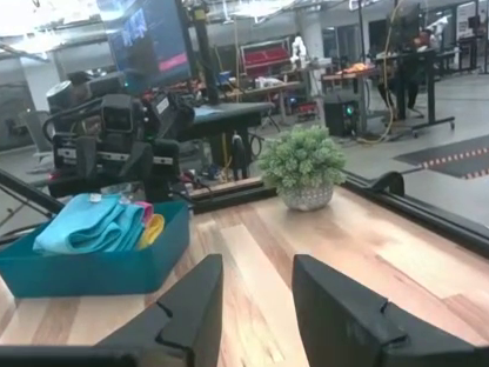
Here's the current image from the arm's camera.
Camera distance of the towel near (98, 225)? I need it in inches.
20.0 inches
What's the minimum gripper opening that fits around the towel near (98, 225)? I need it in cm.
12.1 centimetres
